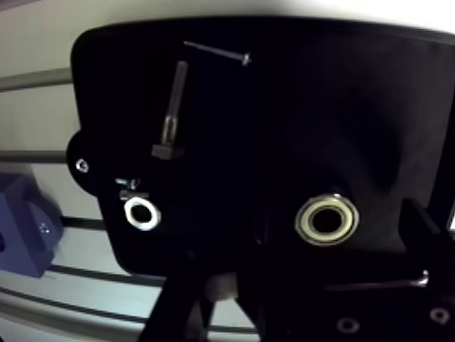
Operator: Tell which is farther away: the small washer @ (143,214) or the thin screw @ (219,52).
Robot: small washer
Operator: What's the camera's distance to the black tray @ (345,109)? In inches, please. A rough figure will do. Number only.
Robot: 6
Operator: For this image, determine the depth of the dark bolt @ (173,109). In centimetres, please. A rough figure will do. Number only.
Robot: 16
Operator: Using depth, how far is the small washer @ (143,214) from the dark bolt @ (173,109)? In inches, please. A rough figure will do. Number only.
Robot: 3
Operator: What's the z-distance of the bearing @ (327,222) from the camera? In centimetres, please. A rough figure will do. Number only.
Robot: 19
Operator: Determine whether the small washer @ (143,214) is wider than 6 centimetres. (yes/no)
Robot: no
